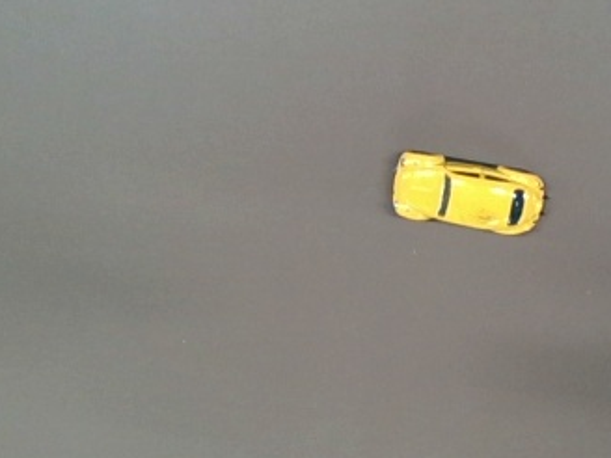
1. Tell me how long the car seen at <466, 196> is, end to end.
108 millimeters
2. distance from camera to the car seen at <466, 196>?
494 millimeters
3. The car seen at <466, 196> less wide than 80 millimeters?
Yes
